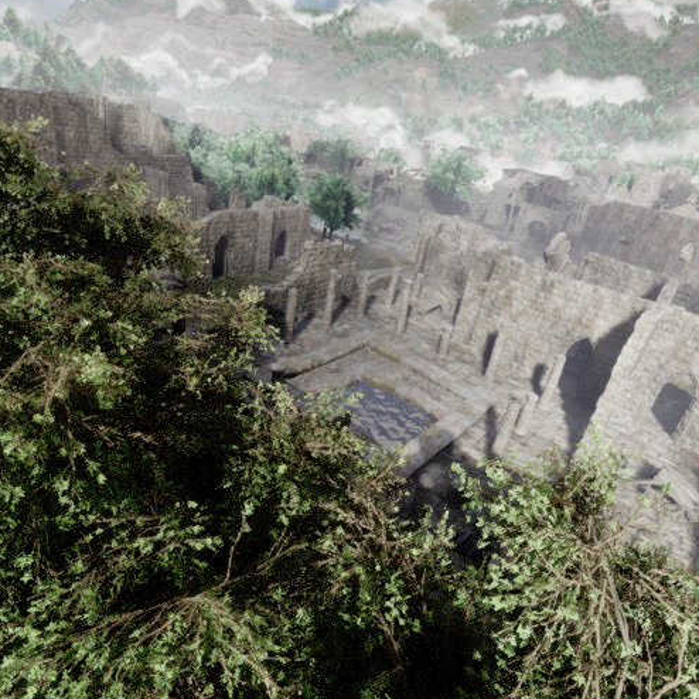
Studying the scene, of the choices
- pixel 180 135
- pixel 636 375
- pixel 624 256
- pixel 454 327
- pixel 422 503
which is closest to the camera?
pixel 422 503

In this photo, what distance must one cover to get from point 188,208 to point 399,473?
38512 millimetres

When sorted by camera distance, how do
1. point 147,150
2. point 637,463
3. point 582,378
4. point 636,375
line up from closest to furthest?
point 637,463
point 636,375
point 582,378
point 147,150

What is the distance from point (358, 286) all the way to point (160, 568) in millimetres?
32143

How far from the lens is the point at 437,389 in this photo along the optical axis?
85.1 ft

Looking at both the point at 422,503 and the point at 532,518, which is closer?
the point at 532,518

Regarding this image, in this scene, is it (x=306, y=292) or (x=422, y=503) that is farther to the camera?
(x=306, y=292)

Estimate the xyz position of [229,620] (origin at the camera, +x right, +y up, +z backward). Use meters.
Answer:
(-0.89, -2.04, -3.66)

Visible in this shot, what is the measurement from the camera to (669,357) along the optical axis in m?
22.7

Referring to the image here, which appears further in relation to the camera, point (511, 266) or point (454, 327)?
point (454, 327)

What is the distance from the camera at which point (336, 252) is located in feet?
104

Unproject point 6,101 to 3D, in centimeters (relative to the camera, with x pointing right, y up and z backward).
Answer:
(-2955, 2160, -4023)

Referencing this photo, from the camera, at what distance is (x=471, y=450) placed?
21.0 meters

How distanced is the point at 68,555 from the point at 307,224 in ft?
141

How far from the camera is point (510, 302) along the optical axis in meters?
27.8

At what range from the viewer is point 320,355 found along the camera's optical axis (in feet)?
86.9

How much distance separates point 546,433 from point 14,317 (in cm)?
2254

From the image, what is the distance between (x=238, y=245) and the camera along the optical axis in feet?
132

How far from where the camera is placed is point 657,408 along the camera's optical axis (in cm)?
2721

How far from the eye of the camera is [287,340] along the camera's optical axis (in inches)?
1089

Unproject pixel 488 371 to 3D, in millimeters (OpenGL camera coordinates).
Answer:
(8409, -1276, -26717)

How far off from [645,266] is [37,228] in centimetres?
6980

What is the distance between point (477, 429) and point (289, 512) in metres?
17.2
